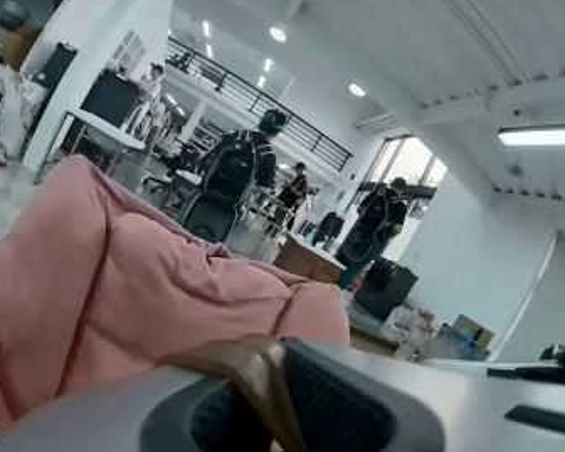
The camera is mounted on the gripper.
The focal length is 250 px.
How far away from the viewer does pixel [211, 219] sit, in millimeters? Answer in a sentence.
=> Relative to the camera, pixel [211, 219] sits at a depth of 1550 mm.
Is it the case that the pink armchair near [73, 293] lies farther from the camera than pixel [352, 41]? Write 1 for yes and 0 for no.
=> 0
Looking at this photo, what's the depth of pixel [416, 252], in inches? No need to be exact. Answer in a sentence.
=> Pixel [416, 252] sits 163 in from the camera.
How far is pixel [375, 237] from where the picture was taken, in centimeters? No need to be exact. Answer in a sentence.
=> Relative to the camera, pixel [375, 237] sits at a depth of 284 cm.
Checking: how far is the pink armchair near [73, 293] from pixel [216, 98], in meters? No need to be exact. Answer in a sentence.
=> The distance from the pink armchair near [73, 293] to pixel [216, 98] is 4.29 m.
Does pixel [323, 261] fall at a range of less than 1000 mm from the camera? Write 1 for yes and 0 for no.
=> 0
